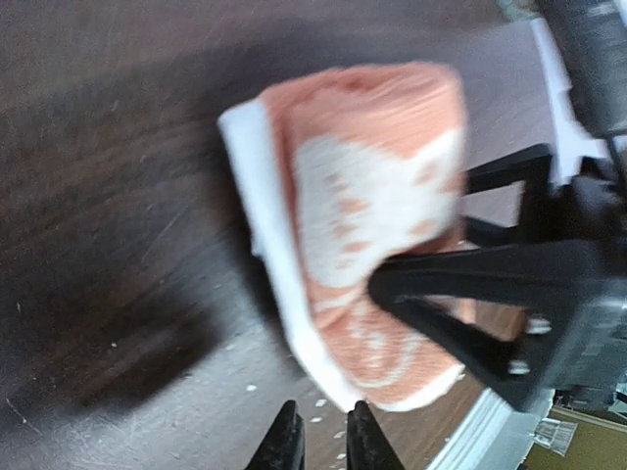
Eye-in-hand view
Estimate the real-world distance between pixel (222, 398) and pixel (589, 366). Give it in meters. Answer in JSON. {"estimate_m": 0.131}
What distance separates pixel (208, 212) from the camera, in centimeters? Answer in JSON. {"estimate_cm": 10.8}
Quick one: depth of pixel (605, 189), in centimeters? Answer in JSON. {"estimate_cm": 9.5}
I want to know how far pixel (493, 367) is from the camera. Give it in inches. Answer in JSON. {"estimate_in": 3.8}
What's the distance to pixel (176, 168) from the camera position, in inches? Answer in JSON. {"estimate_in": 3.9}
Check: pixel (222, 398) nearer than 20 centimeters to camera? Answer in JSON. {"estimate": true}
